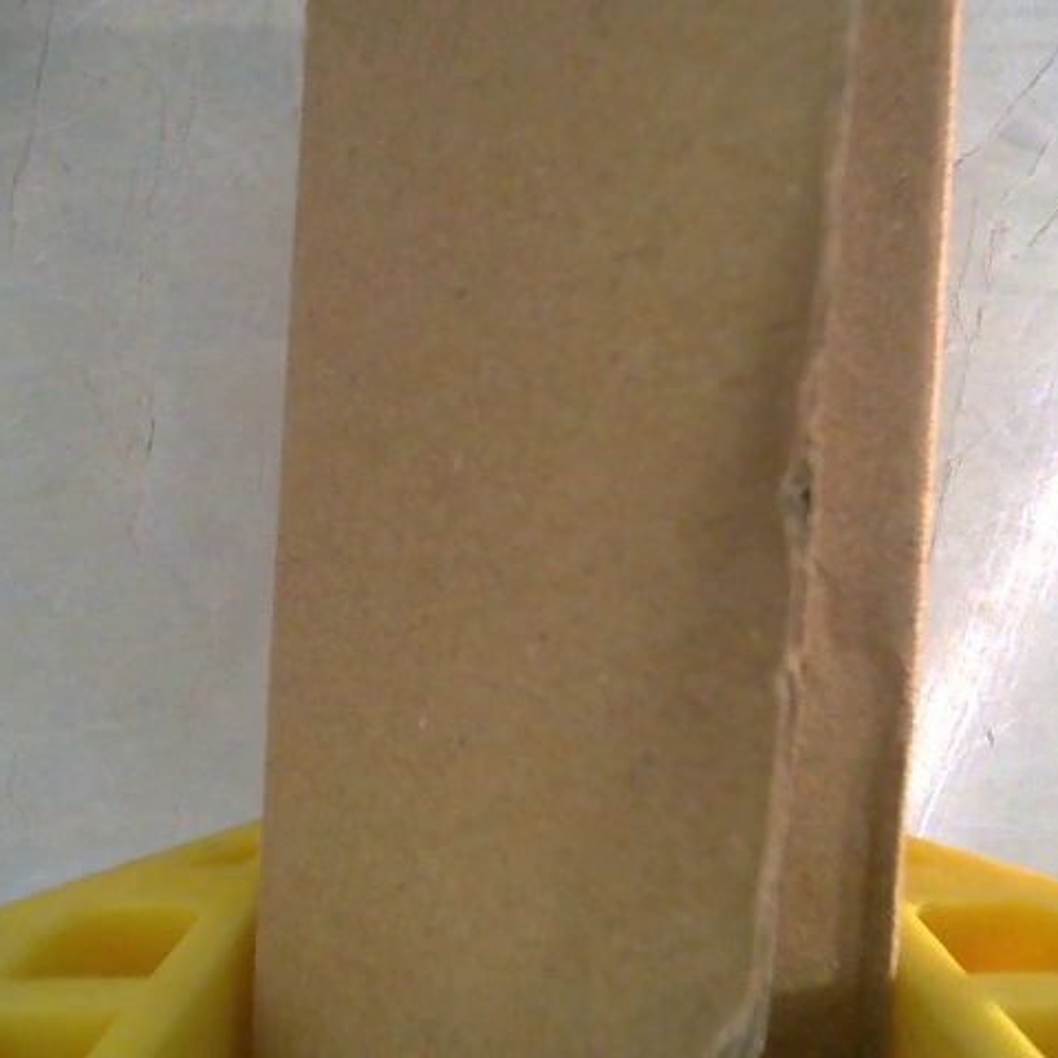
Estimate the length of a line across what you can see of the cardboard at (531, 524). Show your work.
Actual span ≈ 4.7 cm
Endpoints: (282, 512), (921, 545)
Span in pixels = √((921 - 282)² + (545 - 512)²) = 640 px
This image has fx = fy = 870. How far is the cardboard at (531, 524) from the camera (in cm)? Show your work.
Distance = focal length · actual span / span in pixels = 870 · 4.7 / 640 = 6.4 cm
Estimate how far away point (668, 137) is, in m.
0.061
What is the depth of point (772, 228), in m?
0.061
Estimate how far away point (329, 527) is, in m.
0.065
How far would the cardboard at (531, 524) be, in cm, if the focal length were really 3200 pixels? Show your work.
Distance = focal length · actual span / span in pixels = 3200 · 4.7 / 640 = 23.5 cm
